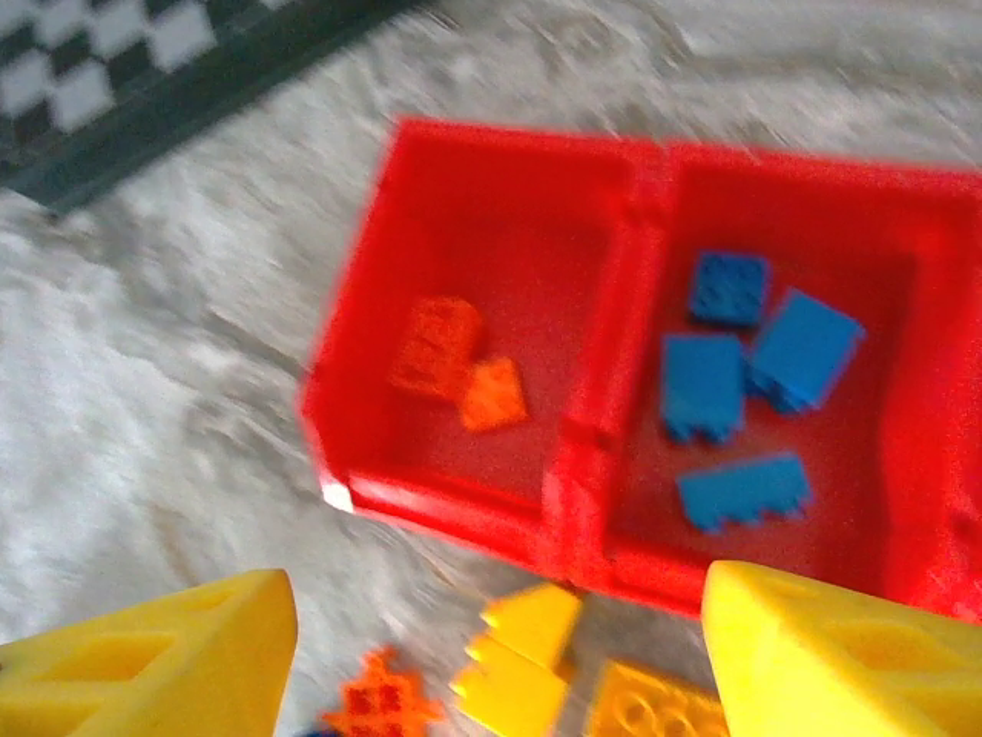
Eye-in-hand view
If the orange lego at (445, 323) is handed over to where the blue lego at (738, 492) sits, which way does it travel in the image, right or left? right
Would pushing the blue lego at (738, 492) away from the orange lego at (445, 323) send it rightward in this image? yes
